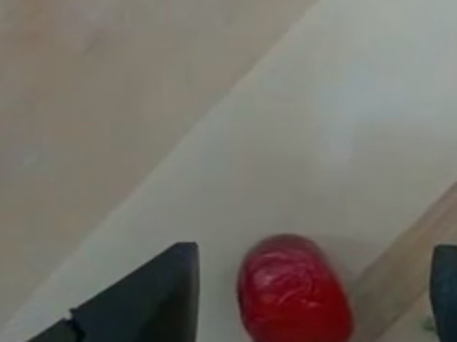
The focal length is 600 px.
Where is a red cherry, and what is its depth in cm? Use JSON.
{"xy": [296, 313], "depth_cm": 10.5}
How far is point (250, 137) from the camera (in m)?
0.116
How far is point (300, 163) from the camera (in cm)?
11.7
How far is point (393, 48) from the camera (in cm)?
11.5
